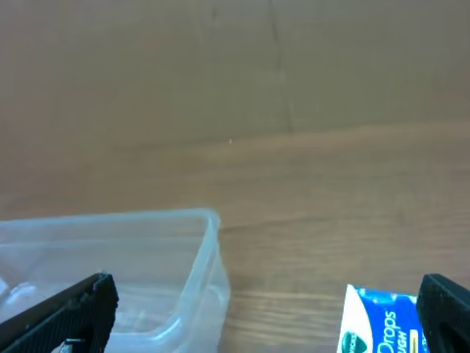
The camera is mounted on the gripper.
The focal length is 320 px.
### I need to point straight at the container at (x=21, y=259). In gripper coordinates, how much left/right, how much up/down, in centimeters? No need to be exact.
The gripper should go 30 cm to the left and 18 cm down.

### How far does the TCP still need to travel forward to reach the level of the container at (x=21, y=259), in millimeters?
236 mm ahead.

